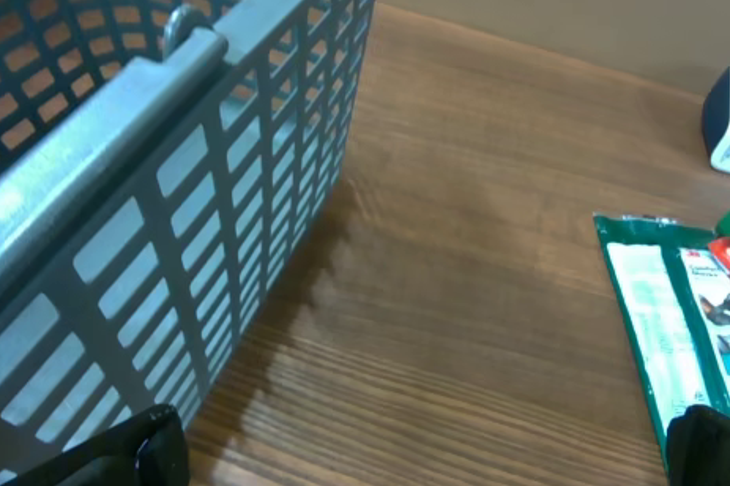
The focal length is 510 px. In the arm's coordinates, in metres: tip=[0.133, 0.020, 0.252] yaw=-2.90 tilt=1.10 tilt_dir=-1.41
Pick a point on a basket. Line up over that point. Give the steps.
Basket: pixel (144, 84)
Where the gripper would land: below the picture
Error right in the picture ≈ -0.080 m
Error up in the picture ≈ 0.087 m
Picture right, in the arm's axes = (cos(yaw), sin(yaw)) = (cos(-2.90), sin(-2.90)) = (-0.971, -0.239)
Picture up, in the arm's axes = (-sin(yaw), cos(yaw)) = (0.239, -0.971)
Move = error right × picture right + error up × picture up = -0.080 × (-0.971, -0.239) + 0.087 × (0.239, -0.971) = (0.098, -0.065) m
Goal = tip + move = (0.133, 0.020) + (0.098, -0.065) = (0.231, -0.045) m
Distance to move = √(0.098² + (-0.065)²) = 0.118 m
Already lined up (within 0.02 m)? 0.118 ≥ 0.02, so no
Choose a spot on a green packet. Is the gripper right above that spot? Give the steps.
Green packet: pixel (705, 365)
Where the gripper would land: below the picture
Error right in the picture ≈ 0.275 m
Error up in the picture ≈ 0.147 m
Picture right, in the arm's axes = (cos(yaw), sin(yaw)) = (cos(-2.90), sin(-2.90)) = (-0.971, -0.239)
Picture up, in the arm's axes = (-sin(yaw), cos(yaw)) = (0.239, -0.971)
Move = error right × picture right + error up × picture up = 0.275 × (-0.971, -0.239) + 0.147 × (0.239, -0.971) = (-0.232, -0.208) m
Goal = tip + move = (0.133, 0.020) + (-0.232, -0.208) = (-0.099, -0.188) m
Distance to move = √((-0.232)² + (-0.208)²) = 0.312 m
Lined up (within 0.02 m)? 0.312 ≥ 0.02, so no
